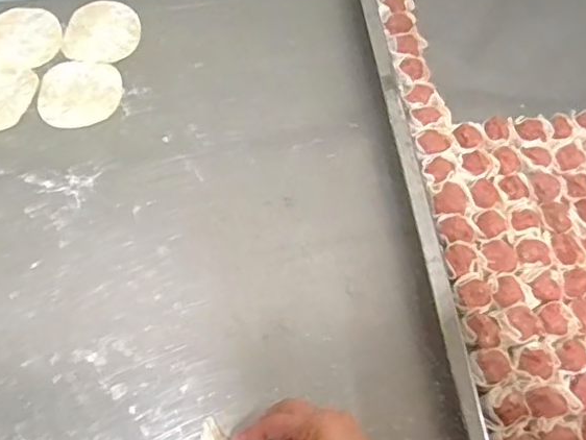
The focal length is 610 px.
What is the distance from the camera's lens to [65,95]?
608 millimetres

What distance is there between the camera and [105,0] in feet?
2.18

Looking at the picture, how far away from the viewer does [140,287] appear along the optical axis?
1.747 ft

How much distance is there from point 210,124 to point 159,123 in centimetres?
5.0

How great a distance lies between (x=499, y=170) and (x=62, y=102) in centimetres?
42.5

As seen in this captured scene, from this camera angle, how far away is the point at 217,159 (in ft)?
1.94

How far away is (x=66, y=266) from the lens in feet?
1.76

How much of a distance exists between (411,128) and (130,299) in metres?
0.29

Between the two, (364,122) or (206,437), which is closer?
(206,437)

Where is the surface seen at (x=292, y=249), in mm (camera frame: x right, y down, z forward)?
(-1, 26, 546)

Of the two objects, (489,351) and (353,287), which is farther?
(353,287)

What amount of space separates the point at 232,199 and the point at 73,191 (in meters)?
0.15

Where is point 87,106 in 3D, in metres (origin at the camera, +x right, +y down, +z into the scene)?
(-0.205, -0.113, 0.605)

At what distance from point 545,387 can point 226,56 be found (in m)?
0.44

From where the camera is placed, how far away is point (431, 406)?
1.651 ft

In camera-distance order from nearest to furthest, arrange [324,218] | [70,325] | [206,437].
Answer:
[206,437] < [70,325] < [324,218]

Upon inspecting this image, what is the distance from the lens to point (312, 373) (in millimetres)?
505

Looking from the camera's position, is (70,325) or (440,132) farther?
(440,132)

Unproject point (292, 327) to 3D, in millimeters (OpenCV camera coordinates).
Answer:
(-1, 91, 519)

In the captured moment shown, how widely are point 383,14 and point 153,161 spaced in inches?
10.92

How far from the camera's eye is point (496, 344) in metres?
0.48

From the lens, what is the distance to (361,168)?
0.59 m

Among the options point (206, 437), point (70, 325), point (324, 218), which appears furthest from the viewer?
point (324, 218)
